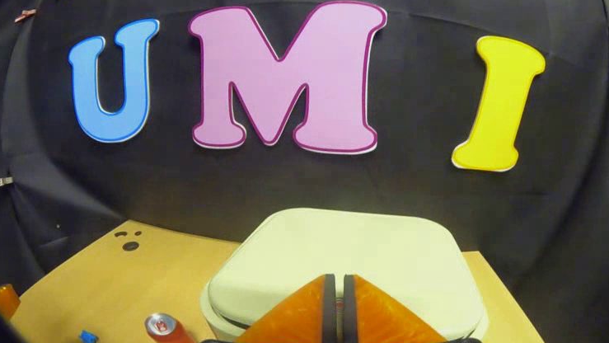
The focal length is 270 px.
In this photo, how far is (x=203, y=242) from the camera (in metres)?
0.71

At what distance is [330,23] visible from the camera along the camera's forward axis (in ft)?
1.20

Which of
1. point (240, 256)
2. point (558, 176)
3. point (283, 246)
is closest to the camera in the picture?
point (240, 256)

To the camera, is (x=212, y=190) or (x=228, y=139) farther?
(x=212, y=190)

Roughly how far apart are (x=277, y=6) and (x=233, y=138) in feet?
0.94

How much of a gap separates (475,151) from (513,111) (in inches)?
4.76

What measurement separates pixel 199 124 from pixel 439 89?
1.486ft

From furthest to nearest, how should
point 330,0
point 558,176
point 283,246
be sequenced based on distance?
point 558,176 → point 330,0 → point 283,246

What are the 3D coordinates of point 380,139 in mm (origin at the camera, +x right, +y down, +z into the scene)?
(133, -64, 448)

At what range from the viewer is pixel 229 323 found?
0.459 ft

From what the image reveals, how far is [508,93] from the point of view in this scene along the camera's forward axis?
353mm

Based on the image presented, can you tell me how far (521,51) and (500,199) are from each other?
0.36 meters

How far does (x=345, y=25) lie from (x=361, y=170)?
293mm

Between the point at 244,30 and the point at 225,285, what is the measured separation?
43.2 cm

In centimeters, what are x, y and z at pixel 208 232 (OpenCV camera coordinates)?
(-26.8, 18.7, 67.5)

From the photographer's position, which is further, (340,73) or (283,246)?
(340,73)

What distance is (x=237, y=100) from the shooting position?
0.45 meters

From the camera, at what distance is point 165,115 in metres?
0.49

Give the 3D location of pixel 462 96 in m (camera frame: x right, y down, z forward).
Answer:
(0.272, -0.149, 0.382)

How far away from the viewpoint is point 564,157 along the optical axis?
0.37 metres

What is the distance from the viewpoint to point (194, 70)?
0.44m

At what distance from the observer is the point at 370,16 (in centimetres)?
34.9
